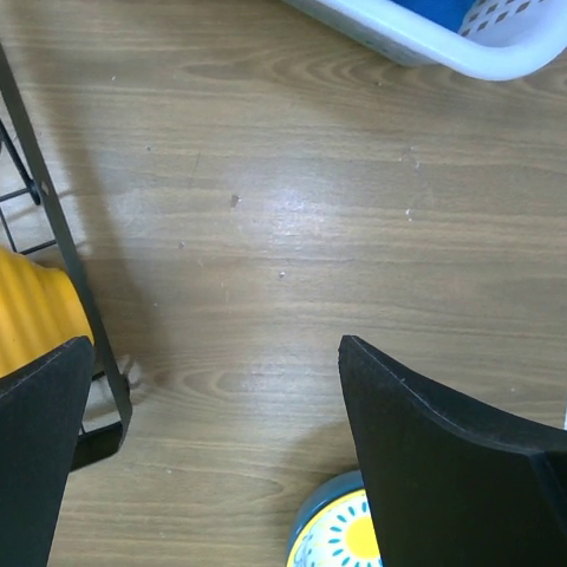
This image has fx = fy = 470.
### what's the forward distance to the white plastic basket at (x=506, y=40) from the fingertips along the tool axis
Give it in millimeters. Roughly is fine. Don't use digits.
One hundred forty-four millimetres

### By how much, and which way, is the white plastic basket at (x=506, y=40) off to the side of the gripper in millimeters? Roughly is fine. Don't use digits.
One hundred thirty-five millimetres right

